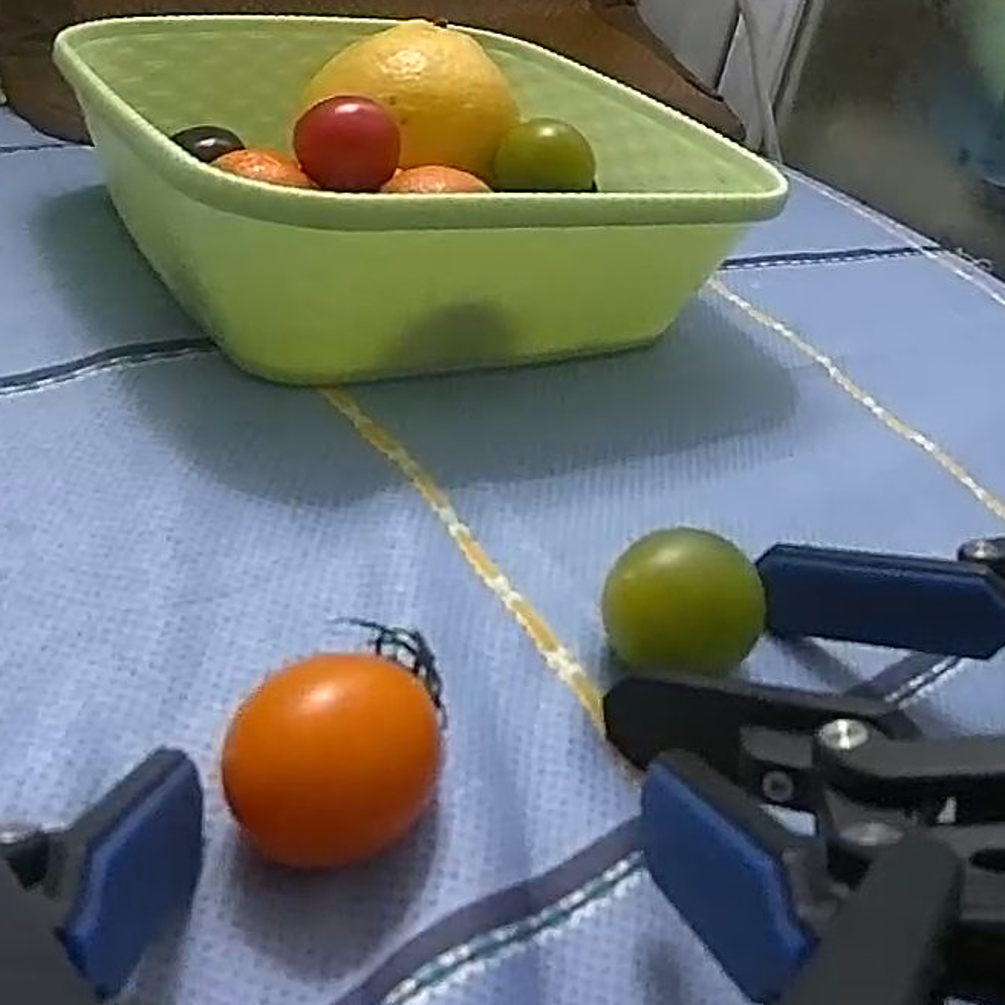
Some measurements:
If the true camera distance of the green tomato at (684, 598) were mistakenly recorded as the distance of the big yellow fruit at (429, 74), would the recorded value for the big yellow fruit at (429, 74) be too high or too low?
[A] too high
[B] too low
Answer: [B]
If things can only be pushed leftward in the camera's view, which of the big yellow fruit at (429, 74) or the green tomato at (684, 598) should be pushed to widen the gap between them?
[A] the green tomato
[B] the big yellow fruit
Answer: [B]
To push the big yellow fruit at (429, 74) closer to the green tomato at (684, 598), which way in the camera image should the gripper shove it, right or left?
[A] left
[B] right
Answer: [B]
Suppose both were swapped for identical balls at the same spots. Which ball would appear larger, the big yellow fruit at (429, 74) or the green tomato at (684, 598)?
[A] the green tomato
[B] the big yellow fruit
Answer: [A]
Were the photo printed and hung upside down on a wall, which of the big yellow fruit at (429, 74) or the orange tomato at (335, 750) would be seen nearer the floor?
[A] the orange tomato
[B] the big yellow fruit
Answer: [B]
